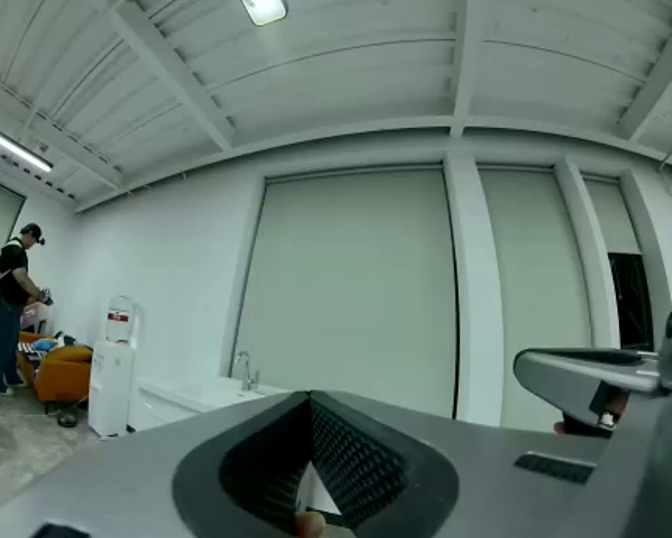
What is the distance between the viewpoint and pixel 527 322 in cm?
131.3

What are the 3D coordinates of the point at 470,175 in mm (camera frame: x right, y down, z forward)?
(982, -679, 1554)

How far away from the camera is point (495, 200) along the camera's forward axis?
1.61 meters

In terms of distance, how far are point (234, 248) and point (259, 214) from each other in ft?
1.40

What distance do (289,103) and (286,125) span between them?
0.19m

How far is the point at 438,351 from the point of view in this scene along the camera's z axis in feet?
4.54

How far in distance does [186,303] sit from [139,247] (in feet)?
3.52

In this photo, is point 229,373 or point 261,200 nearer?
point 229,373

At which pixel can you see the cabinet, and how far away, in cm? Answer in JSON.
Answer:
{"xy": [192, 399], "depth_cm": 89.9}

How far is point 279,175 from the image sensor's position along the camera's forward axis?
2.04 meters

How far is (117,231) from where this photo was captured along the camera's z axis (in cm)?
220.7

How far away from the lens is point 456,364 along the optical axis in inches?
52.65

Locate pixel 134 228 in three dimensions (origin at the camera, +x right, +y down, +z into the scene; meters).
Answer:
(-2.284, -0.484, 2.129)

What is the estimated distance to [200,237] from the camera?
1841 millimetres

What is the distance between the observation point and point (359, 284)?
1613 mm

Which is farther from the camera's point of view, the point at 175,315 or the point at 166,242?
the point at 166,242

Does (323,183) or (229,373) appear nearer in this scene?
(229,373)

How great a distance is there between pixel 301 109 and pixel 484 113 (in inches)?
55.35
